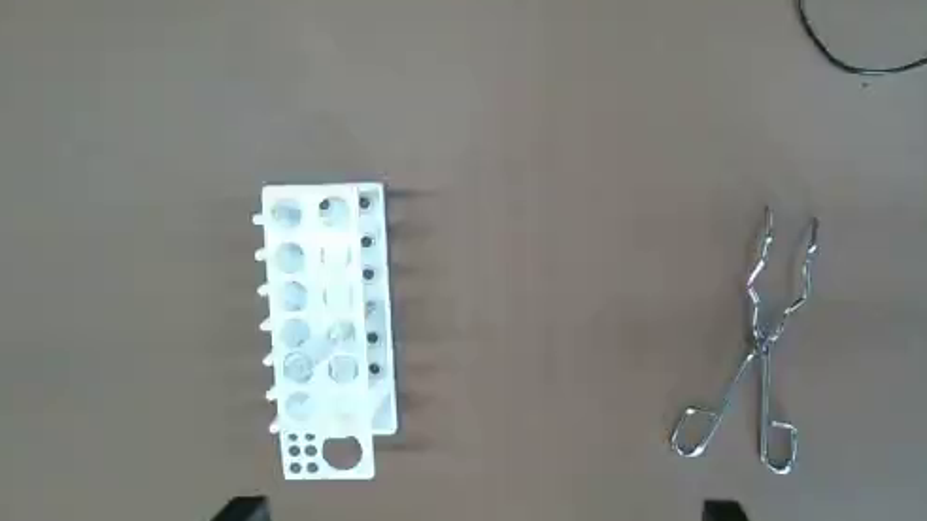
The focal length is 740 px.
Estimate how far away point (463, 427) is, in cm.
65.1
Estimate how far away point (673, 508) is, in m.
0.661
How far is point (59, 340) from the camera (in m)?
0.643
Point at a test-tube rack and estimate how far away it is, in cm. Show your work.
Pixel: (323, 333)
Edge pixels: (318, 186), (335, 478)
Size in pixels = sqrt((335 - 318)^2 + (478 - 186)^2) = 292 px
Real size ≈ 21.9 cm
Depth = focal length * real size / size in pixels = 740 * 21.9 / 292 = 55.5 cm
